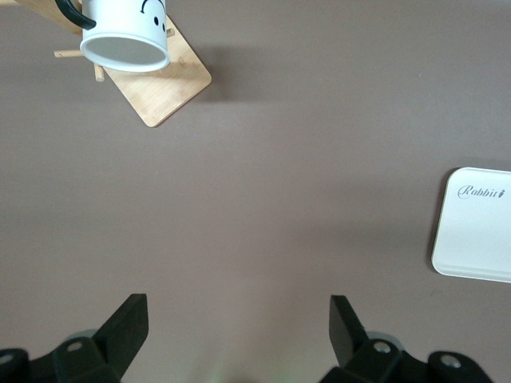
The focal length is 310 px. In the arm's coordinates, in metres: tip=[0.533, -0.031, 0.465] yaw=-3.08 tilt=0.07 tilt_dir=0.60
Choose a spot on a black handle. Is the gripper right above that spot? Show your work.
Black handle: at (84, 20)
Going straight down, the gripper lands at: (266, 196)
Error right in the image ≈ -0.153 m
Error up in the image ≈ 0.210 m
Image right, in the arm's axes = (cos(yaw), sin(yaw)) = (cos(-3.08), sin(-3.08)) = (-0.998, -0.062)
Image up, in the arm's axes = (-sin(yaw), cos(yaw)) = (0.062, -0.998)
Move = error right * image right + error up * image up = -0.153 * (-0.998, -0.062) + 0.210 * (0.062, -0.998) = (0.166, -0.200) m
New position = tip + move = (0.533, -0.031) + (0.166, -0.200) = (0.699, -0.231) m
Distance to move = sqrt(0.166^2 + (-0.200)^2) = 0.260 m
Lined up (within 0.02 m)? 0.260 >= 0.02, so no
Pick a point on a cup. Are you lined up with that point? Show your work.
Cup: at (124, 31)
Going straight down, the gripper lands at: (266, 196)
Error right in the image ≈ -0.122 m
Error up in the image ≈ 0.203 m
Image right, in the arm's axes = (cos(yaw), sin(yaw)) = (cos(-3.08), sin(-3.08)) = (-0.998, -0.062)
Image up, in the arm's axes = (-sin(yaw), cos(yaw)) = (0.062, -0.998)
Move = error right * image right + error up * image up = -0.122 * (-0.998, -0.062) + 0.203 * (0.062, -0.998) = (0.134, -0.195) m
New position = tip + move = (0.533, -0.031) + (0.134, -0.195) = (0.667, -0.226) m
Distance to move = sqrt(0.134^2 + (-0.195)^2) = 0.237 m
Lined up (within 0.02 m)? 0.237 >= 0.02, so no
